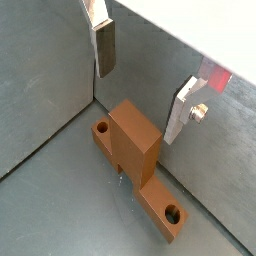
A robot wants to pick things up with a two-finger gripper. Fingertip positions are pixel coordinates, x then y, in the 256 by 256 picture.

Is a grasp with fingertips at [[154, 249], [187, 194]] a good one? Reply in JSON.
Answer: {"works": false, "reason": "off_balance"}

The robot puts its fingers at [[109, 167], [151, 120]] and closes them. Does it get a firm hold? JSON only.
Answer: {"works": true}

